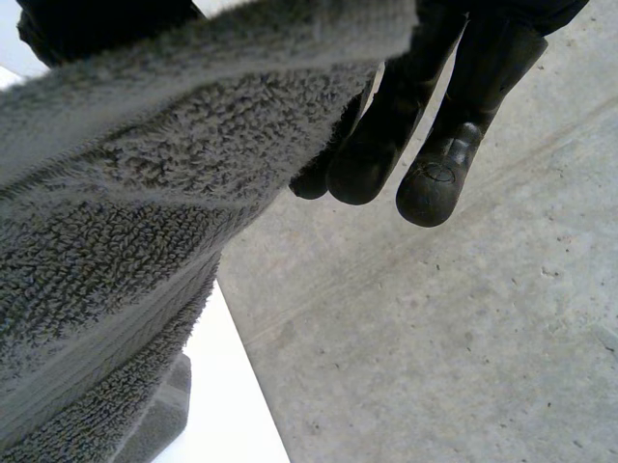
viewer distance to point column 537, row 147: 26.4 in
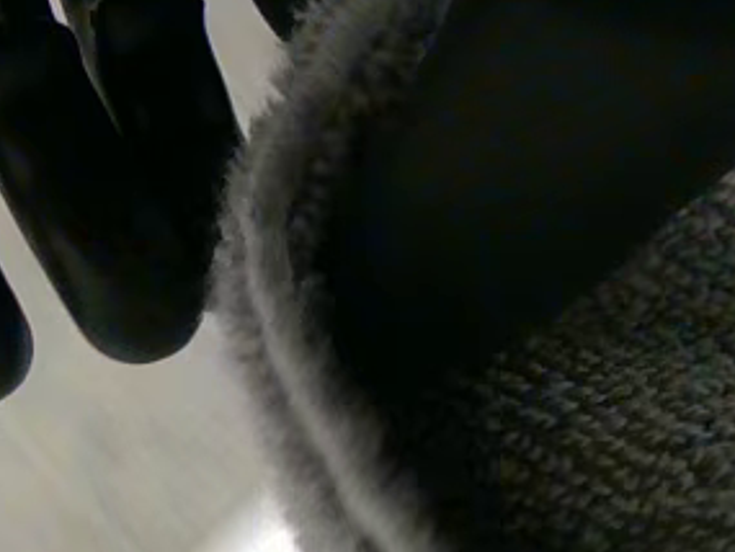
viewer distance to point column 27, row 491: 21.0 in
